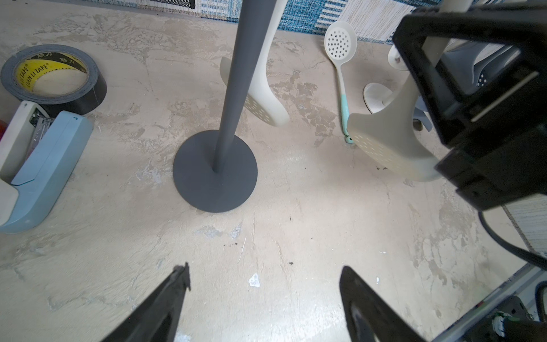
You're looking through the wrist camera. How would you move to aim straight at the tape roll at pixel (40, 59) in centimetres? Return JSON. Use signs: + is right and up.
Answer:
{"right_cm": -32.6, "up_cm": 9.2}
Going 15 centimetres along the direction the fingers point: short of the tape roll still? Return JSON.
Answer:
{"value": true}
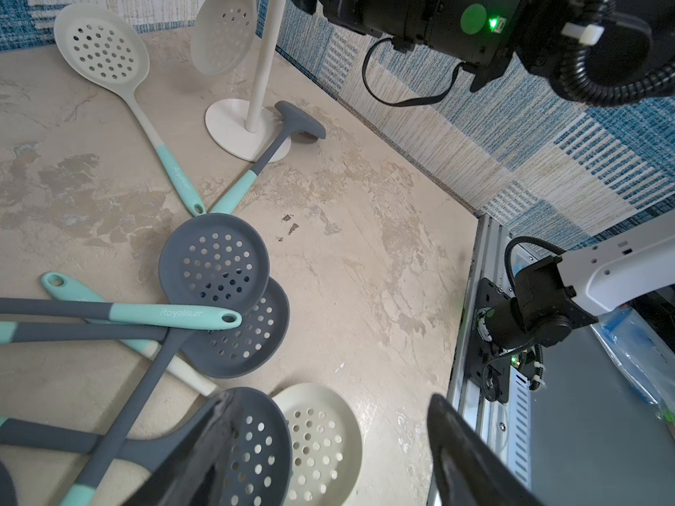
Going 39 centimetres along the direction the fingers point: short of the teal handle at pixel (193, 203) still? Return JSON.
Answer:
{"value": false}
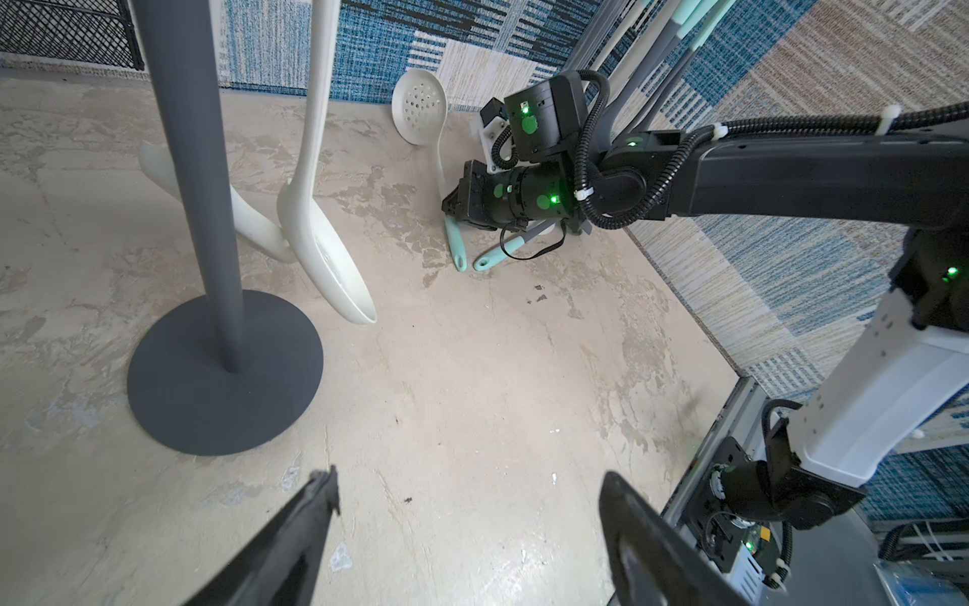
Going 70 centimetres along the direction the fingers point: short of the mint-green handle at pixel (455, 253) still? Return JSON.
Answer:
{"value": false}
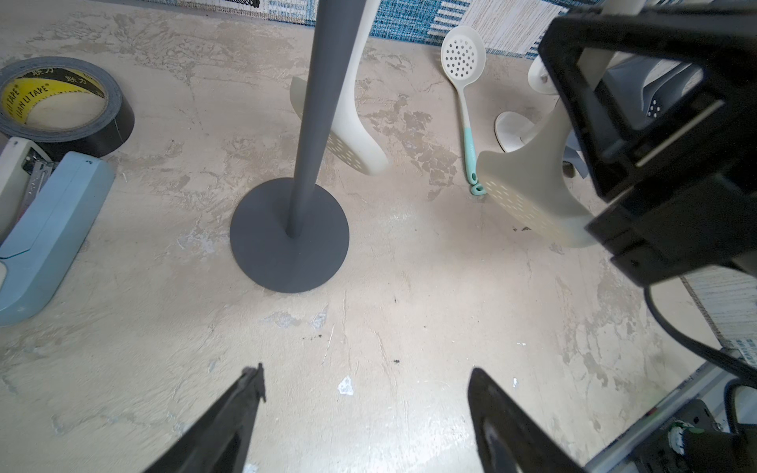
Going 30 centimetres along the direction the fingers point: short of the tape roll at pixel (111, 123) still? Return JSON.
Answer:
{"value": false}
